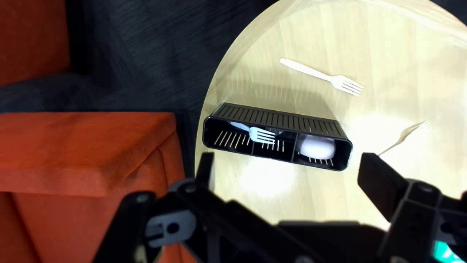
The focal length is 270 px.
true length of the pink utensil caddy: Not found
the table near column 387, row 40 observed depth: 46.9 centimeters
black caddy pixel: column 277, row 116
